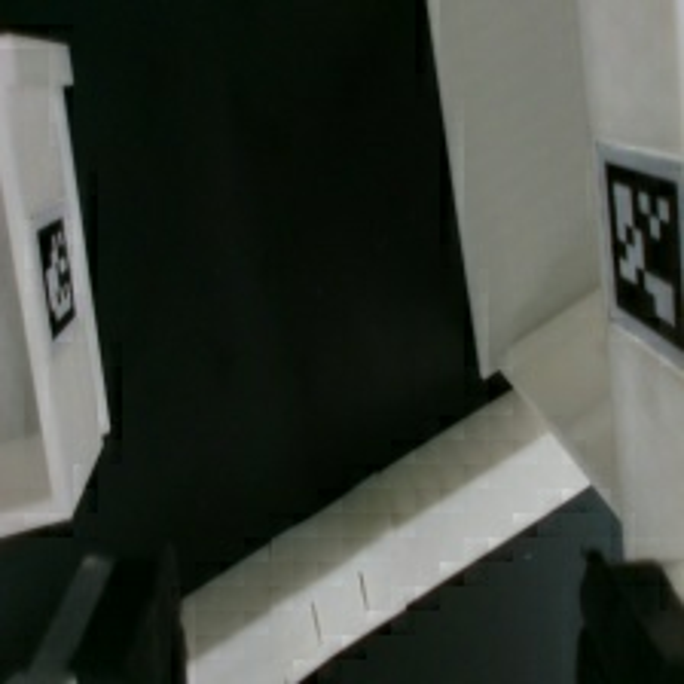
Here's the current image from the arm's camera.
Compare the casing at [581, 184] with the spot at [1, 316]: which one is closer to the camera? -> The spot at [1, 316]
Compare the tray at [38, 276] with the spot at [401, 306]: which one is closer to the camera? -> The tray at [38, 276]
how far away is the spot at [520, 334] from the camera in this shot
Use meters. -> ~0.220 meters
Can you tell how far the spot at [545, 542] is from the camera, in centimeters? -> ~23.8 centimeters
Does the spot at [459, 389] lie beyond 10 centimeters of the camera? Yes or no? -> Yes
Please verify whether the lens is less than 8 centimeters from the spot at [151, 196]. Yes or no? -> No
